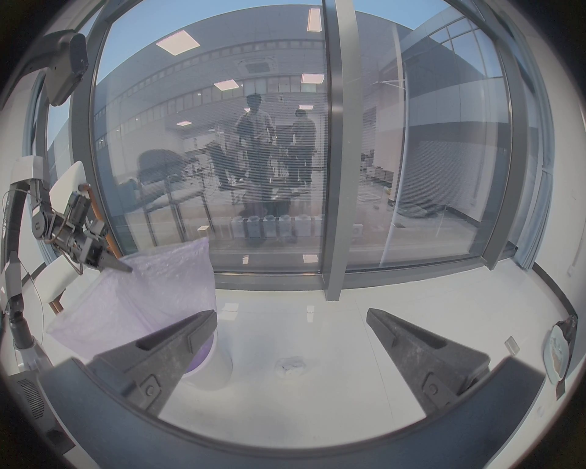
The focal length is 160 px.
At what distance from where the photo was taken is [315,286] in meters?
0.81

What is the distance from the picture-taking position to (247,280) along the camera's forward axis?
80.5 centimetres

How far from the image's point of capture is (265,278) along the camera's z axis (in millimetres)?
801

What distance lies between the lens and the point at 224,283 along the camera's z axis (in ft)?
2.66

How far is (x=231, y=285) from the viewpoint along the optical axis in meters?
0.81

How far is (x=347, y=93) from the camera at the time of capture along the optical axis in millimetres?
349

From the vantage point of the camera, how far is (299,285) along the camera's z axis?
0.81 metres
